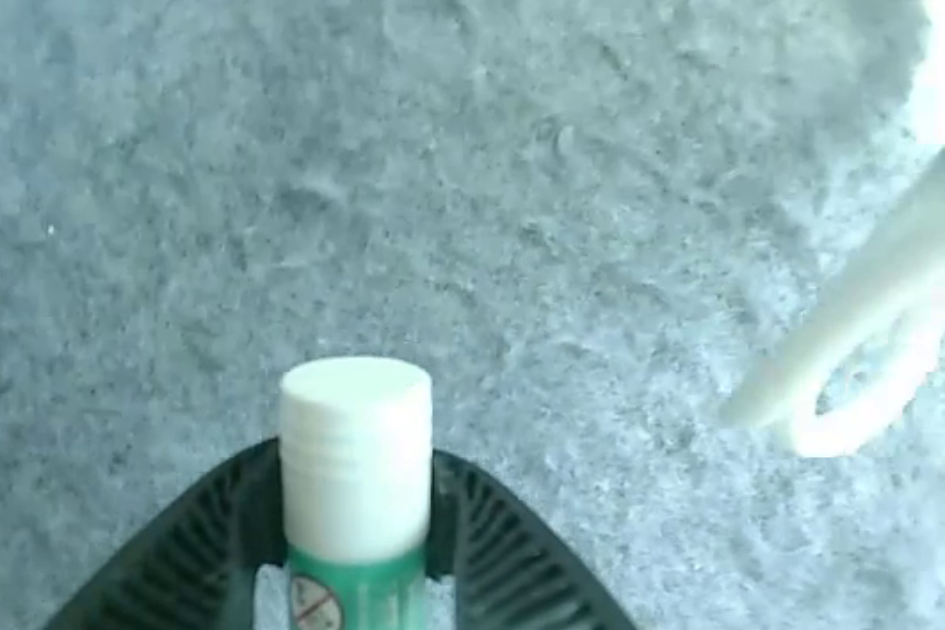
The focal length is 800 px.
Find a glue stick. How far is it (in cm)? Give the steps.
Location: (353, 411)
Edge pixels: (289, 549), (424, 549)
Span in the image = 424 − 289 = 135 px
Actual span ≈ 1.9 cm
Depth = focal length × actual span / span in the image = 800 × 1.9 / 135 = 11.3 cm
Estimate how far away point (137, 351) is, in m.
0.17
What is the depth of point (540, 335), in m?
0.18
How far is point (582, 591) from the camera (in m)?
0.09
